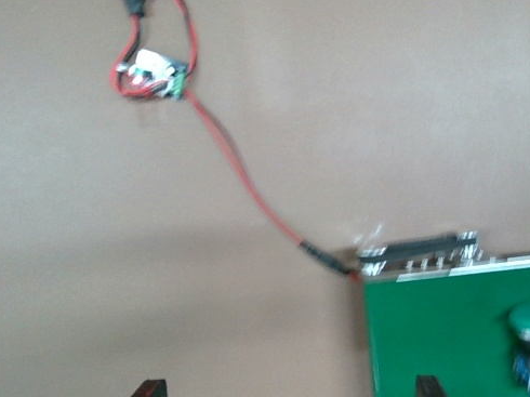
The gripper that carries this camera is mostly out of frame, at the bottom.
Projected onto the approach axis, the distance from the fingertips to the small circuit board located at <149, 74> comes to 25.5 cm.
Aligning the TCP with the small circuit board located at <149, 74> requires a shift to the left.
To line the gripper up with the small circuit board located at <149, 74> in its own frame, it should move 15.4 cm to the left and 19.0 cm up.
